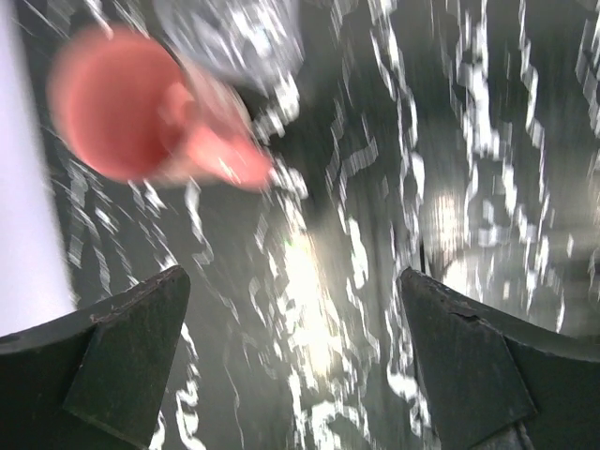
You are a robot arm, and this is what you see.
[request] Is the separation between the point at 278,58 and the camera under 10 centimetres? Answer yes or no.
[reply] No.
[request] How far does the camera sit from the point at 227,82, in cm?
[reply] 29.6 centimetres.
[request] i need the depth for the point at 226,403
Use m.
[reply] 0.360 metres.
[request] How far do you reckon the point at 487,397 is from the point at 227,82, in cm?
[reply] 28.4 centimetres.
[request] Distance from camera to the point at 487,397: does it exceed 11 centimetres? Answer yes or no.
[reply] No.
